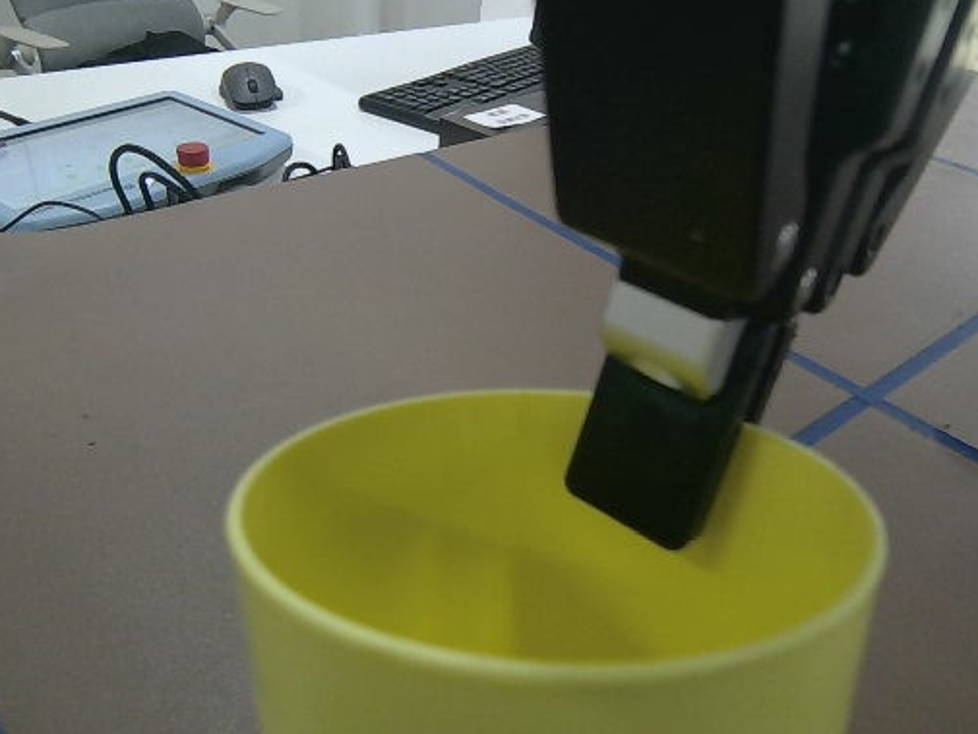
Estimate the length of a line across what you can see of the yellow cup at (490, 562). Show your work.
Physical size ~ 8.1 cm
Edge pixels: (235, 562), (884, 562)
Apparent size = 884 - 235 = 649 px
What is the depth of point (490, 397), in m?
0.162
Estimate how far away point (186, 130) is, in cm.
93.1
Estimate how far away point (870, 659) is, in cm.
32.6
